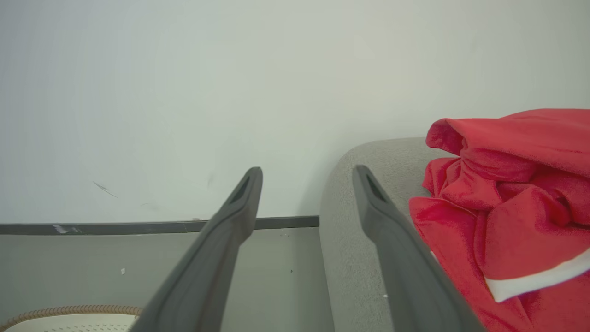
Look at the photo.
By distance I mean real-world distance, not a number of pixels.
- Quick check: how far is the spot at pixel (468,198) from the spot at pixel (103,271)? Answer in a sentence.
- In the real scene, the spot at pixel (468,198) and the spot at pixel (103,271) are separated by 74 cm, point to point.
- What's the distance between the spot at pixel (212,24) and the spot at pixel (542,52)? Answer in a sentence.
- Taking depth into account, the spot at pixel (212,24) and the spot at pixel (542,52) are 54 cm apart.
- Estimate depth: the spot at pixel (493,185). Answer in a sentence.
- From the lens, the spot at pixel (493,185) is about 16 cm away.
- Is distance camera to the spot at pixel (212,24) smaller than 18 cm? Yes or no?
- no
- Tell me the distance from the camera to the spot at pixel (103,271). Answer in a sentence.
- From where the picture was taken, the spot at pixel (103,271) is about 54 cm away.
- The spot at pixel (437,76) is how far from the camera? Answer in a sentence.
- Relative to the camera, the spot at pixel (437,76) sits at a depth of 39 cm.
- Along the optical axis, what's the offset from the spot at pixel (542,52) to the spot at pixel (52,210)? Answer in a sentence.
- The depth of the spot at pixel (52,210) minus the depth of the spot at pixel (542,52) comes out to 19 cm.
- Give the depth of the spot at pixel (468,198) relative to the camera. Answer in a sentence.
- The estimated depth of the spot at pixel (468,198) from the camera is 17 cm.
